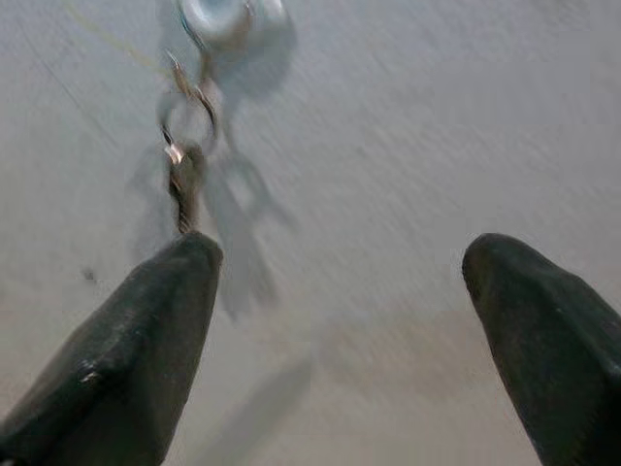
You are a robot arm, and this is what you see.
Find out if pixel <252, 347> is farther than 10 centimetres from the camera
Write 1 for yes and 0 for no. 1
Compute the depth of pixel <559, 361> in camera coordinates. 6.6 centimetres.
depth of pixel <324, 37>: 13.5 centimetres.
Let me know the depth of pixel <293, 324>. 16.9 centimetres.
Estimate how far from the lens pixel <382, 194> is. 15.1 centimetres.
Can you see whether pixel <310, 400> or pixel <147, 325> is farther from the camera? Pixel <310, 400>.
